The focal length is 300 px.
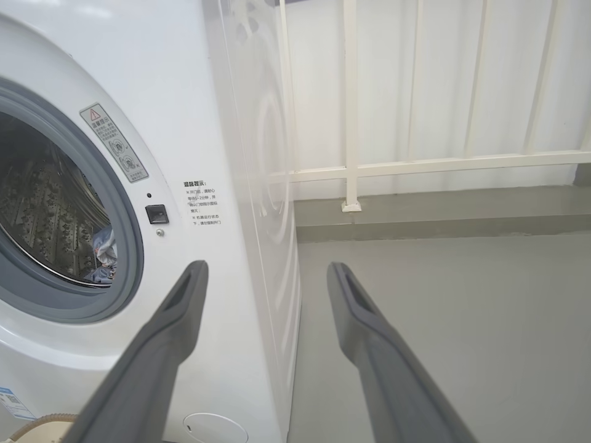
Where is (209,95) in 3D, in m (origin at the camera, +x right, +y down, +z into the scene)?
(-0.071, -0.105, 0.243)

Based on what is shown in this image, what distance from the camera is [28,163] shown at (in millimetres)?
546

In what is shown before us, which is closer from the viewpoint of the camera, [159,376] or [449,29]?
[159,376]

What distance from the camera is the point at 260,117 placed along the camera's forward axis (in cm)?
38.7

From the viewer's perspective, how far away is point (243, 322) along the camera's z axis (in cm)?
35.3

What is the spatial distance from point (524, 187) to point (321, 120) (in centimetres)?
80.0

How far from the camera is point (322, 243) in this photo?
3.657 feet

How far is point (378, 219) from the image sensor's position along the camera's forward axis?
1.102 m

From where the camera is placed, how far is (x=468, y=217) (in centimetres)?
106.0

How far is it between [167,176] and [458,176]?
3.833 feet

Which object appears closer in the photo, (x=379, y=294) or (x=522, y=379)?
(x=522, y=379)

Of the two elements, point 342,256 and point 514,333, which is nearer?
point 514,333

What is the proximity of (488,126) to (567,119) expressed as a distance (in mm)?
245

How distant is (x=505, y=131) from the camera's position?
1054mm

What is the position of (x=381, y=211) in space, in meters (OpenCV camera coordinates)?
(0.309, -0.037, 1.147)

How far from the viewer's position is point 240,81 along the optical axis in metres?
0.295

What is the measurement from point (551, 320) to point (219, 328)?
30.73 inches

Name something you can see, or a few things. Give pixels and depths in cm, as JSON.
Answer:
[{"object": "white railing", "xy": [419, 163], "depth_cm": 106.8}]
